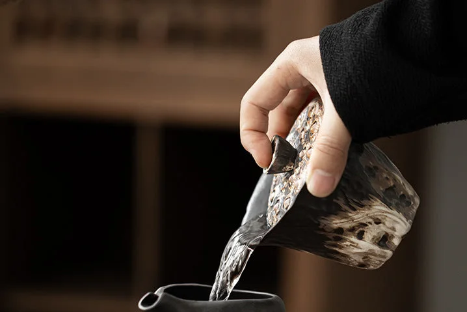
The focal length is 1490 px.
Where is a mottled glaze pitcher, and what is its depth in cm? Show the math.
Pixel: (335, 215)
Edges: (259, 178), (410, 226)
Span in the image = sqrt((410 - 259)^2 + (226 - 178)^2) = 158 px
True span: about 9.4 cm
Depth = focal length * true span / span in the image = 1490 * 9.4 / 158 = 88.6 cm
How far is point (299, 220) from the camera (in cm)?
86.0
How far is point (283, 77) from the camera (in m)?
0.93
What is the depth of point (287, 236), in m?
0.87
